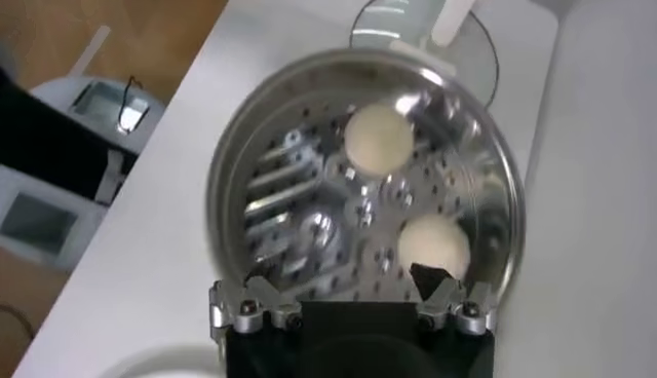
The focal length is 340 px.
How far back from the lens is the surface at x=288, y=105?
A: 0.786 meters B: 0.175 meters C: 0.371 meters
C

What's the z-distance of the surface at x=58, y=72 from the camera?
A: 1.234 meters B: 1.891 meters C: 2.898 meters
A

Figure out whether the surface at x=385, y=156 or the surface at x=114, y=33 is nearer the camera.
A: the surface at x=114, y=33 B: the surface at x=385, y=156
B

Need to know the nearer one: the surface at x=299, y=266 or the surface at x=65, y=76.
A: the surface at x=65, y=76 B: the surface at x=299, y=266
B

Quick one: depth of the surface at x=313, y=78?
A: 0.508 meters B: 0.342 meters
B

If I drew a straight line from the surface at x=385, y=156 to the surface at x=288, y=105, how long would it be?
A: 0.068 meters B: 0.121 meters
B

